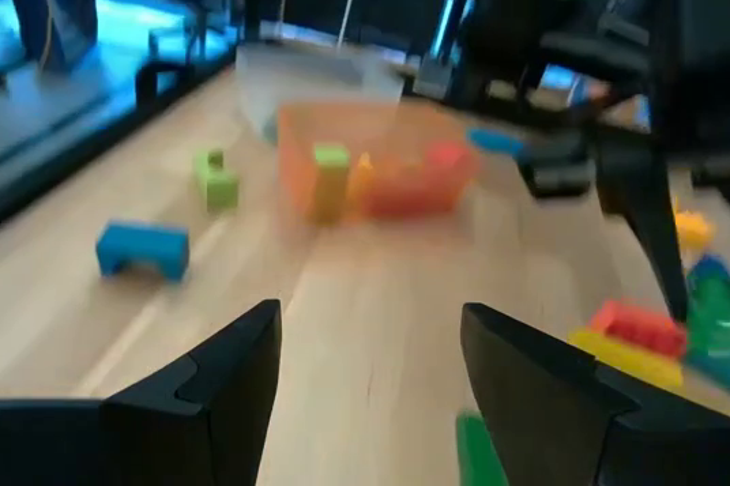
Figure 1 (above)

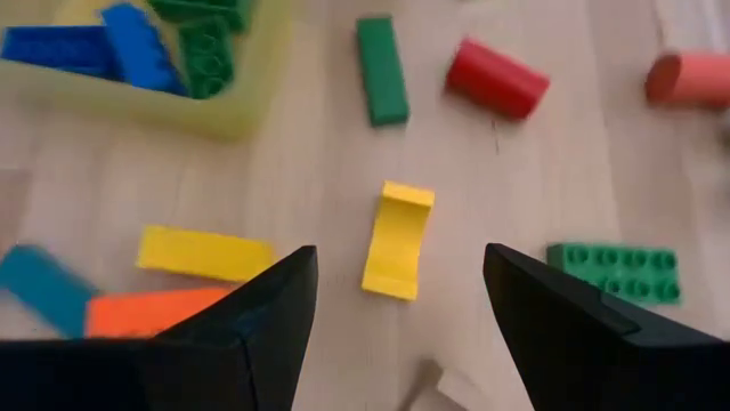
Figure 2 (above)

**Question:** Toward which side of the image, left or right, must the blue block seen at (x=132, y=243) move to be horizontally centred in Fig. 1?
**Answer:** right

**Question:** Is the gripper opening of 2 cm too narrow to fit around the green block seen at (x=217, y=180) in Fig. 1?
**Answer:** yes

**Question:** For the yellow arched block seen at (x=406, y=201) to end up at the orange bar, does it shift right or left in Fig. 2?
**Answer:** right

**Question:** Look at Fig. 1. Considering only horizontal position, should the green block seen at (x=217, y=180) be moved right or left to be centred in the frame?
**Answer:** right

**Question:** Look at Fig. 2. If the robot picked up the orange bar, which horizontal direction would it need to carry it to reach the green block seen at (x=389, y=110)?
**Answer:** left

